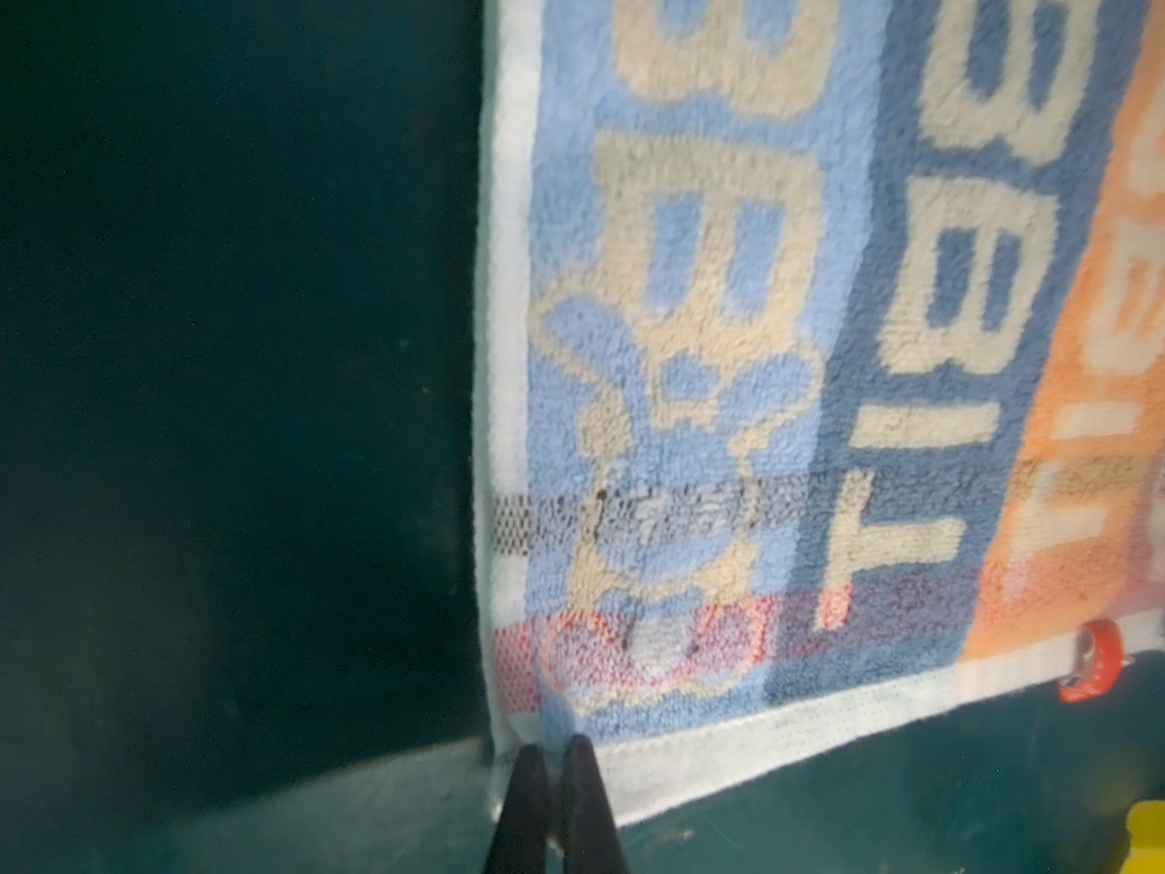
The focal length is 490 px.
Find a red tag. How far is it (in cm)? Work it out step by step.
Position in the image: (1092, 661)
Edge pixels: (1082, 701), (1113, 620)
Span in pixels = √((1113 - 1082)² + (701 - 620)²) = 87 px
Physical span ≈ 2.7 cm
Depth = focal length × physical span / span in pixels = 490 × 2.7 / 87 = 15.2 cm
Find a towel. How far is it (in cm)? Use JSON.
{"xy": [845, 336], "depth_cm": 9.1}
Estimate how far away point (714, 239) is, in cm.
7.9
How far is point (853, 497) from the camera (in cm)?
10.3
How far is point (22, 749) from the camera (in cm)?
7.9
